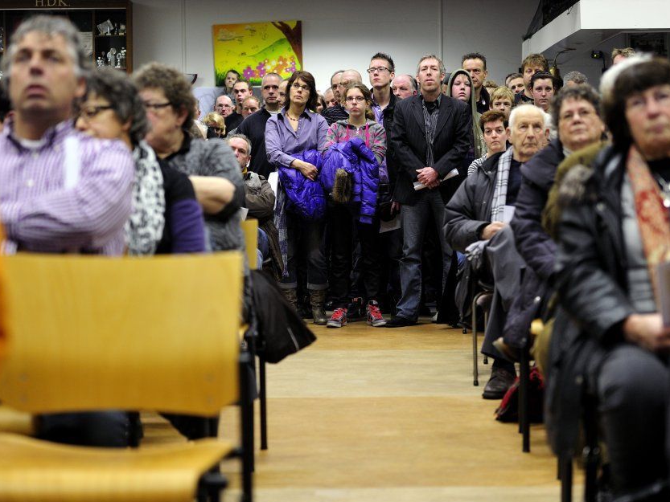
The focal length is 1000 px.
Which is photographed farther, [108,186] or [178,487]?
[108,186]

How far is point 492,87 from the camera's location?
814 centimetres

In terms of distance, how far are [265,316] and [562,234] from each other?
137 centimetres

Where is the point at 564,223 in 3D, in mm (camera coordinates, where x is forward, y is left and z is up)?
(2517, -574, 69)

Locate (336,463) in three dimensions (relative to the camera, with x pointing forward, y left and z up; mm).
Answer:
(3607, -6, -762)

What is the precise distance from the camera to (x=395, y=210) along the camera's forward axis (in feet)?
24.2

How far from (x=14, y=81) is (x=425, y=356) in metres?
3.79

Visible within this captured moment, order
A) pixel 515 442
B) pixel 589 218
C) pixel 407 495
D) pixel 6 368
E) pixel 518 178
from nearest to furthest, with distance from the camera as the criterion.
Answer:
pixel 6 368 < pixel 589 218 < pixel 407 495 < pixel 515 442 < pixel 518 178

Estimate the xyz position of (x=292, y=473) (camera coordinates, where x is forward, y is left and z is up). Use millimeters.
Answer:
(3479, 148, -771)

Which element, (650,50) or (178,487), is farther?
(650,50)

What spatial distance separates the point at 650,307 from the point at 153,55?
11.6 meters

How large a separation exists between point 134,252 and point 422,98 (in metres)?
4.47

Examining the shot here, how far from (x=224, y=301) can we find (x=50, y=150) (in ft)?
2.23

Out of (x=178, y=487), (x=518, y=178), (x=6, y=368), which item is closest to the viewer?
(x=178, y=487)

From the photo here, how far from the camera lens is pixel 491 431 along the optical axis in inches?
161

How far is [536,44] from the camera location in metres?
12.1

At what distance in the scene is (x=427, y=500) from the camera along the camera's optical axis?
3.12 meters

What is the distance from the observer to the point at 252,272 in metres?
3.60

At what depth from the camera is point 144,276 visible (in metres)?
2.08

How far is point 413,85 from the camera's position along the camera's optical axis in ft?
26.2

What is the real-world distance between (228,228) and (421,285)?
382 centimetres

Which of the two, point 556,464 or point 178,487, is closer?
point 178,487

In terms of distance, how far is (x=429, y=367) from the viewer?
217 inches
